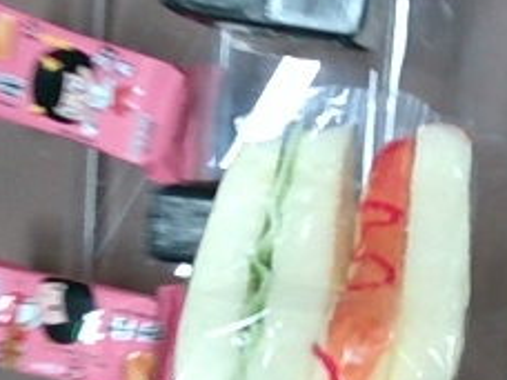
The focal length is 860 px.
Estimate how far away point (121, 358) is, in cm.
40.1
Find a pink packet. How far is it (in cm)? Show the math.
Location: (38, 76)
Edges: (61, 133), (95, 41)
Size in the image = √((95 − 61)² + (133 − 41)²) = 98 px
True size ≈ 4.4 cm
Distance = focal length × true size / size in the image = 860 × 4.4 / 98 = 38.6 cm
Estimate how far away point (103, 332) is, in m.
0.400
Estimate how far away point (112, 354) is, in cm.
40.1
